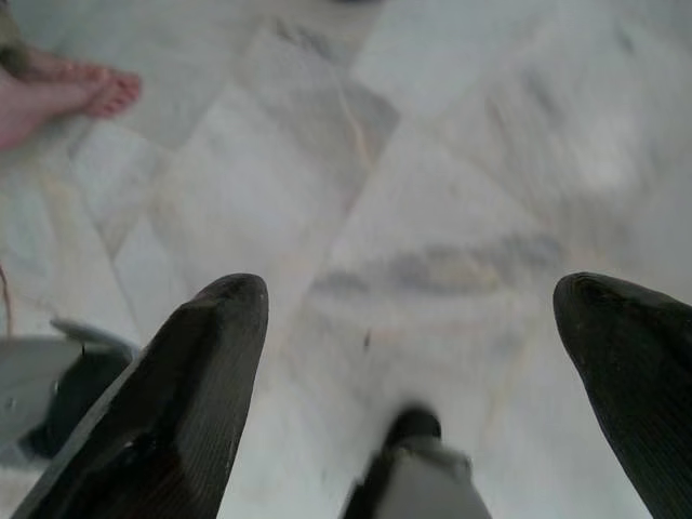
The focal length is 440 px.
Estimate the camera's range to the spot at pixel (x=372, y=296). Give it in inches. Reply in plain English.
26.8 in, roughly.
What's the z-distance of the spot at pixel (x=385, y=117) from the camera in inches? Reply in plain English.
I'd say 29.5 in.
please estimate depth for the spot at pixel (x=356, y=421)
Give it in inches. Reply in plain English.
That's 25.2 in.
